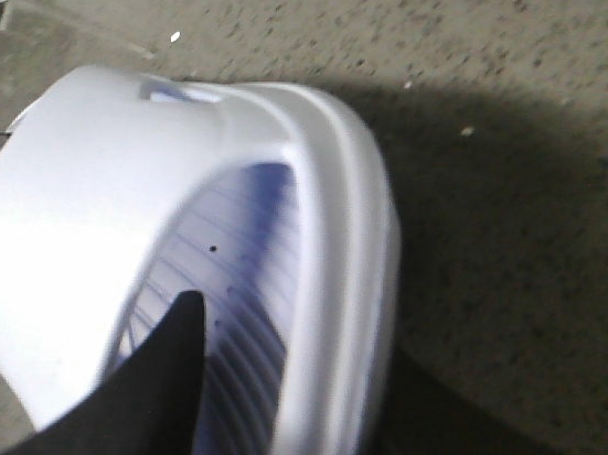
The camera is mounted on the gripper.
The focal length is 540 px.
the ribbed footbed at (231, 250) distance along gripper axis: 16 mm.
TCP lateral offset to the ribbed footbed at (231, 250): 7 mm to the left.
